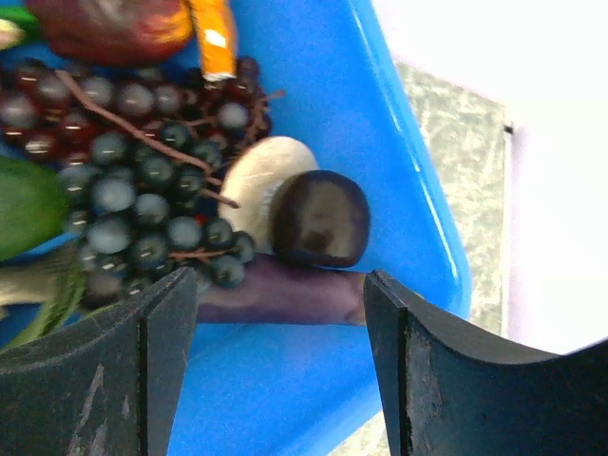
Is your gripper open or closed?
My gripper is open, with a gap between its two black fingers.
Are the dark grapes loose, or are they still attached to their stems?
The dark grapes are still attached to their brown stems.
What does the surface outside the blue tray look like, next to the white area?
It is a greyish surface with a speckled, mottled pattern.
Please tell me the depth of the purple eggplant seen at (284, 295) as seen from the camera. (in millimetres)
240 mm
